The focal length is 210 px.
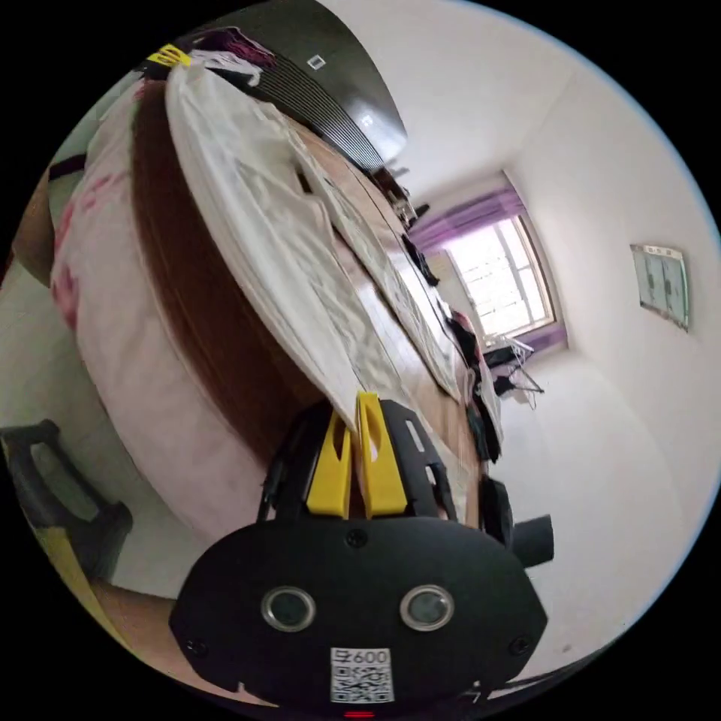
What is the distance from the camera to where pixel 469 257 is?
134.58 inches

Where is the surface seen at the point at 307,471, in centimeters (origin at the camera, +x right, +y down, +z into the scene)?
(-1.8, 3.6, 6.9)

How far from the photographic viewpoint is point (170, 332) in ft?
0.379

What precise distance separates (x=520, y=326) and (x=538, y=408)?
2.075 meters

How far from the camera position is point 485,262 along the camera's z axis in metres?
3.366

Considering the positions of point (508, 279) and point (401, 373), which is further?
point (508, 279)

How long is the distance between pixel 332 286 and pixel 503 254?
4.547 metres

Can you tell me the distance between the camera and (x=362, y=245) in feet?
1.403

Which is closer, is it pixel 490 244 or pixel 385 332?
pixel 385 332

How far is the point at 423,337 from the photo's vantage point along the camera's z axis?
1.937ft

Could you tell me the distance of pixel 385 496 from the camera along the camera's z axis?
61 millimetres

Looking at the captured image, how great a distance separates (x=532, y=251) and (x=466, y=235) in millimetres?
1408

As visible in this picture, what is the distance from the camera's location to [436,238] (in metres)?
3.268

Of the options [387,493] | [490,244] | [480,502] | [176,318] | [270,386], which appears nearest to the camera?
[387,493]

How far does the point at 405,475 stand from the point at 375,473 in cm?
1.1

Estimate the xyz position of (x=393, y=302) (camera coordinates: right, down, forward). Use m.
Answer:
(0.080, -0.155, 0.470)

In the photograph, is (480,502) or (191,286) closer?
(191,286)

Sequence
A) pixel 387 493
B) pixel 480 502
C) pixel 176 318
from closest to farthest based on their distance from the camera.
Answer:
pixel 387 493
pixel 176 318
pixel 480 502

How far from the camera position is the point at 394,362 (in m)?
0.383

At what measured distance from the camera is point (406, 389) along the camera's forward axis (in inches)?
15.13

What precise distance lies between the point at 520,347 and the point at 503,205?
2.654 metres

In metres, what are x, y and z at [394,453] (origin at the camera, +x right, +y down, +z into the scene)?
(0.014, 0.032, 0.077)

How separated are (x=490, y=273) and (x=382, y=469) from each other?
15.216 ft
